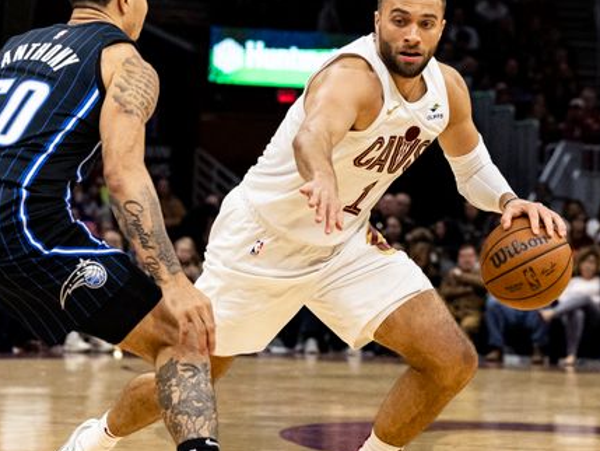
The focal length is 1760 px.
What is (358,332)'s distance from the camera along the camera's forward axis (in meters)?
5.73

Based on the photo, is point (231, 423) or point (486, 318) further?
point (486, 318)

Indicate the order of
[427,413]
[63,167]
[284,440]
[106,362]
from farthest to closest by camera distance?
[106,362] > [284,440] > [427,413] > [63,167]

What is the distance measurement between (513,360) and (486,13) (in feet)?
29.2

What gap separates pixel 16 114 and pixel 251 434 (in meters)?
4.48

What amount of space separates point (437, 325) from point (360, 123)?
69 cm

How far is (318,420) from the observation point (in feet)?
33.0

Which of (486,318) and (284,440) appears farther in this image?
(486,318)

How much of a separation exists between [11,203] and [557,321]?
13.3 metres

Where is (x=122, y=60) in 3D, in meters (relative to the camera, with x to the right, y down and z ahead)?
(-0.48, -0.45, 4.78)

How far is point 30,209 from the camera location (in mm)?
4686

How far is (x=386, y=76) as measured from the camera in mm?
5626

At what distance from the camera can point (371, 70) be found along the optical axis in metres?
5.62

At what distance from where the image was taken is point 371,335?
18.8ft

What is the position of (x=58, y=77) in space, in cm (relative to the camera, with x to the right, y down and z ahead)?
(-66, -40, 481)

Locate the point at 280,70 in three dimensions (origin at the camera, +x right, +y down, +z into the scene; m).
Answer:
(-0.27, -2.10, 23.93)

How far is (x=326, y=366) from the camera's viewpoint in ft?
52.9

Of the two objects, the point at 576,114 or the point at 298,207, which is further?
the point at 576,114

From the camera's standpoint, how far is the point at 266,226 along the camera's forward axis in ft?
19.1

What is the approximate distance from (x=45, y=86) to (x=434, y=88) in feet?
4.85

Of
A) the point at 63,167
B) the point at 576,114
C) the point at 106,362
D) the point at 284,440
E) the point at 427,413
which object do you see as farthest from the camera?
the point at 576,114

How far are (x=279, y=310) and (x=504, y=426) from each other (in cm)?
431

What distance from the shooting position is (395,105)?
18.4 feet
